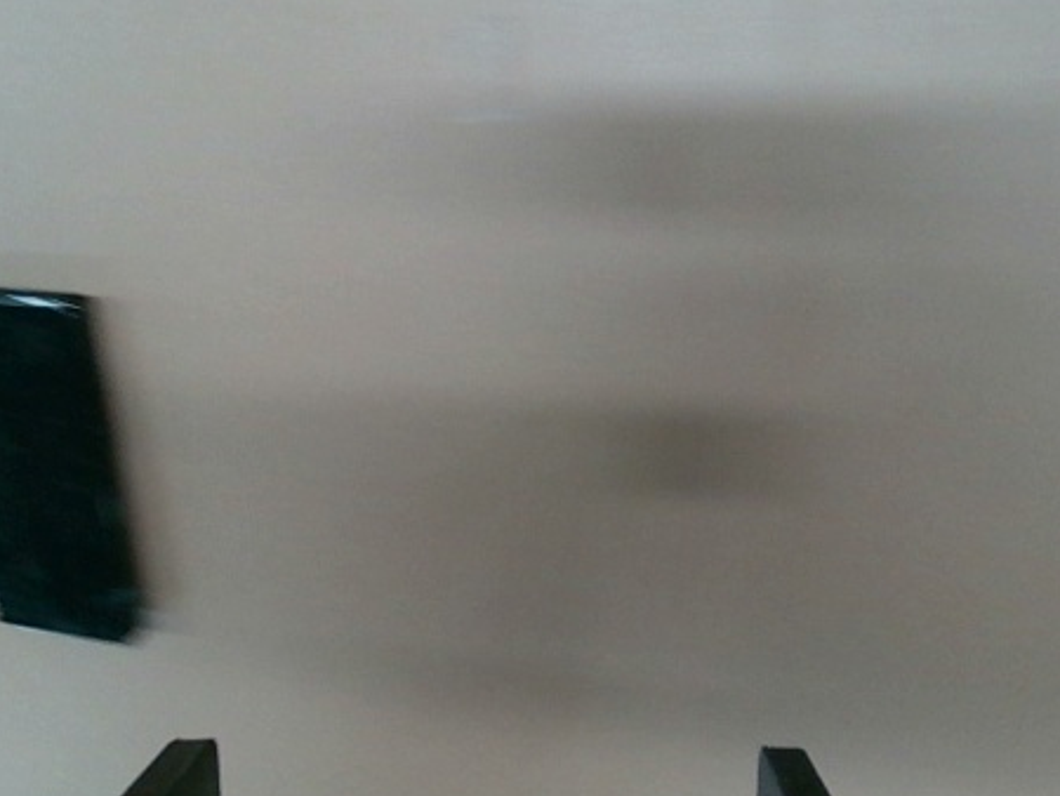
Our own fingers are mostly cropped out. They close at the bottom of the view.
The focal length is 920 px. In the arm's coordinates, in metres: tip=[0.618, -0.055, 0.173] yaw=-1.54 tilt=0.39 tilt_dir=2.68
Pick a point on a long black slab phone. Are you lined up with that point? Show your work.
Long black slab phone: at (34, 465)
Where the gripper would land: (614, 386)
Offset right in the picture ≈ -0.237 m
Offset up in the picture ≈ -0.044 m
Picture right, in the arm's axes = (cos(yaw), sin(yaw)) = (cos(-1.54), sin(-1.54)) = (0.031, -1.000)
Picture up, in the arm's axes = (-sin(yaw), cos(yaw)) = (1.000, 0.031)
Move = offset right × picture right + offset up × picture up = -0.237 × (0.031, -1.000) + (-0.044) × (1.000, 0.031) = (-0.051, 0.236) m
Goal = tip + move = (0.618, -0.055) + (-0.051, 0.236) = (0.567, 0.181) m
Distance to move = √((-0.051)² + 0.236²) = 0.241 m
Lined up (within 0.02 m)? 0.241 ≥ 0.02, so no
